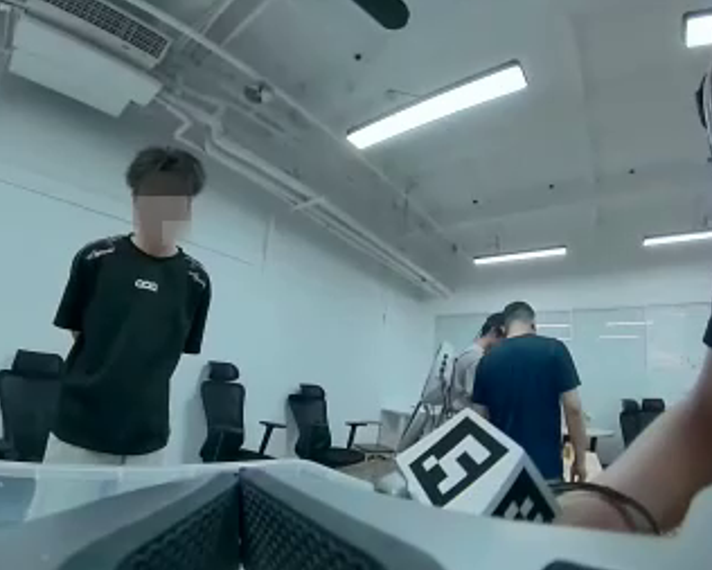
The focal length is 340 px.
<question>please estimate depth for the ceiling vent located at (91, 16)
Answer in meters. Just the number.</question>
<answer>1.260</answer>
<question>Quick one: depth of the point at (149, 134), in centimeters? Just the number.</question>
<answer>242.4</answer>
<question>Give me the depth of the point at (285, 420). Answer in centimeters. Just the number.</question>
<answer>336.3</answer>
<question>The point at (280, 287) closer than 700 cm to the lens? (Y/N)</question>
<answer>Y</answer>
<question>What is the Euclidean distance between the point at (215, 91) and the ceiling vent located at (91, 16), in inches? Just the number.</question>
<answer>44.3</answer>
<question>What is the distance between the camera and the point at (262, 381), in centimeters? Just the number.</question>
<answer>316.1</answer>
